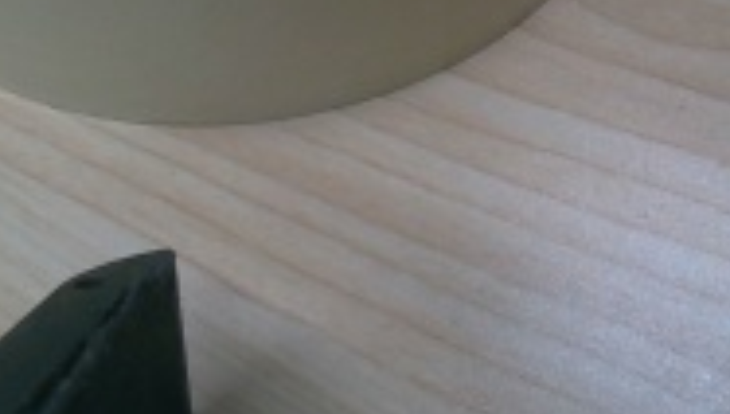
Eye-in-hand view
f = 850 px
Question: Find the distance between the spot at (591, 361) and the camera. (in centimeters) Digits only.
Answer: 10.2

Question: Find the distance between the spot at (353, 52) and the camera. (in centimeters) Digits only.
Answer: 11.7

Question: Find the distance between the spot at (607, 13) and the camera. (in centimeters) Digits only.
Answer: 13.1

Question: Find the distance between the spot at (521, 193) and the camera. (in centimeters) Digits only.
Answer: 11.5

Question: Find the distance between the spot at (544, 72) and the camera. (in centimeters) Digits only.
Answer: 12.6

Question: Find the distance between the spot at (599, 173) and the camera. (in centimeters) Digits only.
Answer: 11.6

